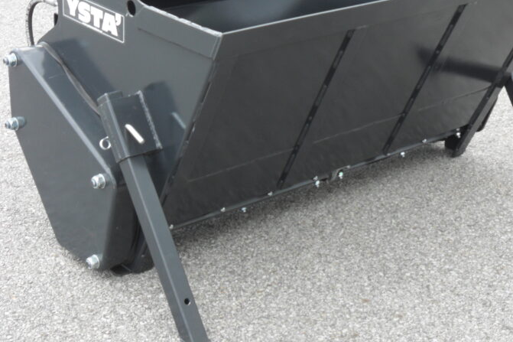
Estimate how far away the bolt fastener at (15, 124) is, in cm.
312.3
